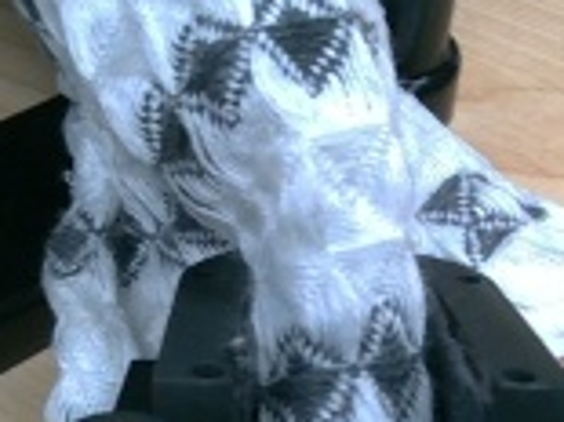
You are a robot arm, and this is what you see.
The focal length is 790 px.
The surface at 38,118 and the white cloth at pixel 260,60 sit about 8 cm from each other.
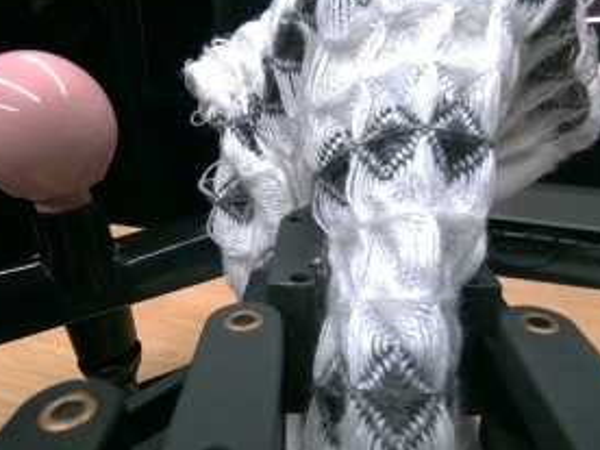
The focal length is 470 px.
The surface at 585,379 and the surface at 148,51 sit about 162 cm from each other.
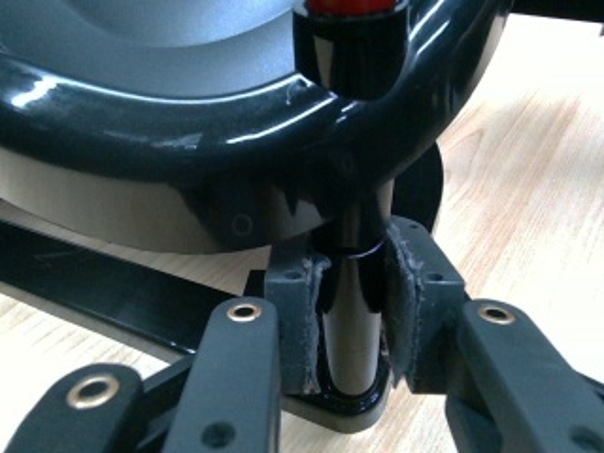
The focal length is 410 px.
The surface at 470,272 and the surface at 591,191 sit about 9 cm from each other.
